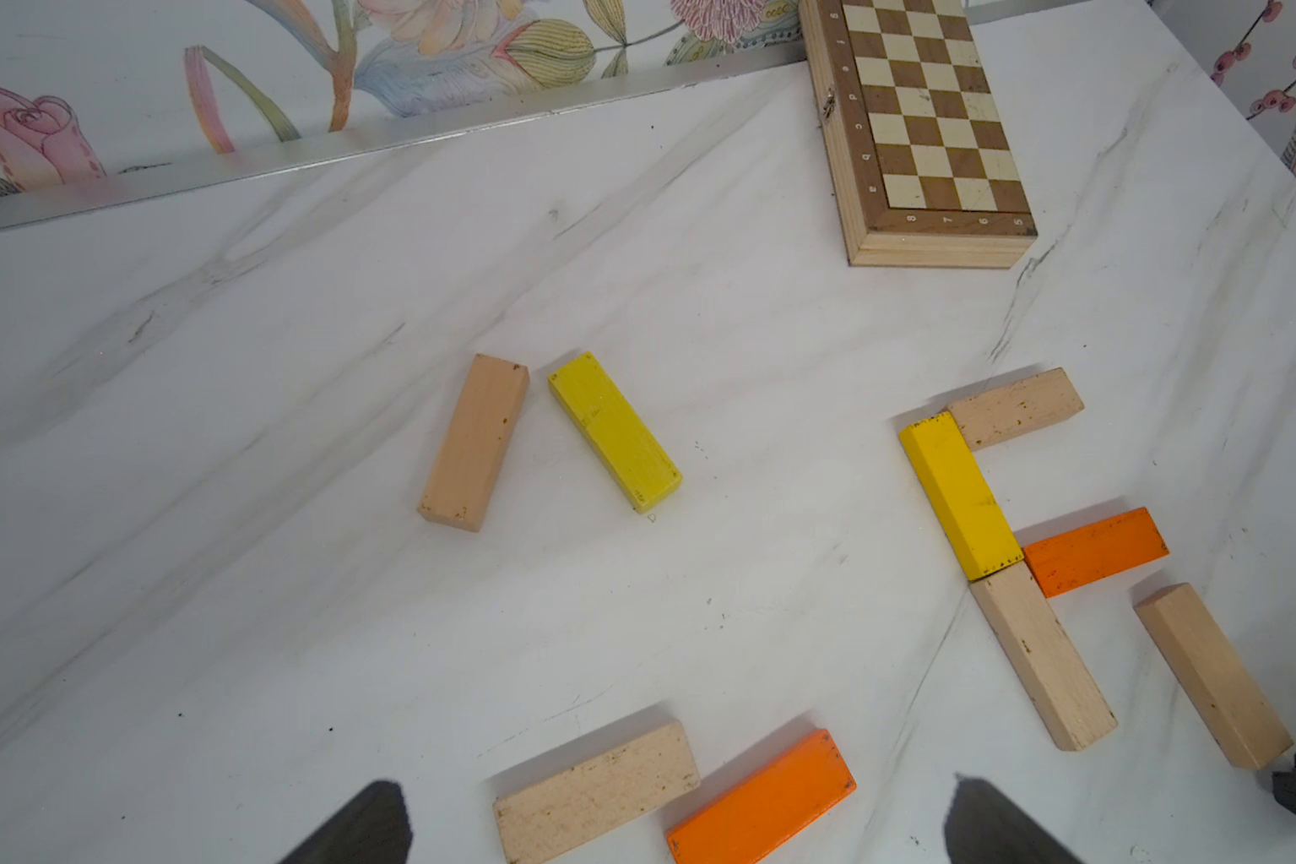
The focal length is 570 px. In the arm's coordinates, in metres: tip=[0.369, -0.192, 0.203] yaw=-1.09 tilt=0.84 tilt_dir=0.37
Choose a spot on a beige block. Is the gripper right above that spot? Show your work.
Beige block: at (617, 786)
Going straight down, the gripper lands at: (634, 760)
Error right in the image ≈ -0.007 m
Error up in the image ≈ -0.010 m
Image right, in the arm's axes = (cos(yaw), sin(yaw)) = (cos(-1.09), sin(-1.09)) = (0.462, -0.887)
Image up, in the arm's axes = (-sin(yaw), cos(yaw)) = (0.887, 0.462)
Move = error right × image right + error up × image up = -0.007 × (0.462, -0.887) + (-0.010) × (0.887, 0.462) = (-0.012, 0.002) m
New position = tip + move = (0.369, -0.192) + (-0.012, 0.002) = (0.357, -0.190) m
Distance to move = √((-0.012)² + 0.002²) = 0.012 m
Lined up (within 0.02 m)? 0.012 < 0.02, so yes
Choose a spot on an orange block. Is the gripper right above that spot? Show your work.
Orange block: at (735, 832)
Going straight down, the gripper lands at: (634, 760)
Error right in the image ≈ 0.046 m
Error up in the image ≈ -0.029 m
Image right, in the arm's axes = (cos(yaw), sin(yaw)) = (cos(-1.09), sin(-1.09)) = (0.462, -0.887)
Image up, in the arm's axes = (-sin(yaw), cos(yaw)) = (0.887, 0.462)
Move = error right × image right + error up × image up = 0.046 × (0.462, -0.887) + (-0.029) × (0.887, 0.462) = (-0.004, -0.054) m
New position = tip + move = (0.369, -0.192) + (-0.004, -0.054) = (0.365, -0.246) m
Distance to move = √((-0.004)² + (-0.054)²) = 0.054 m
Lined up (within 0.02 m)? 0.054 ≥ 0.02, so no
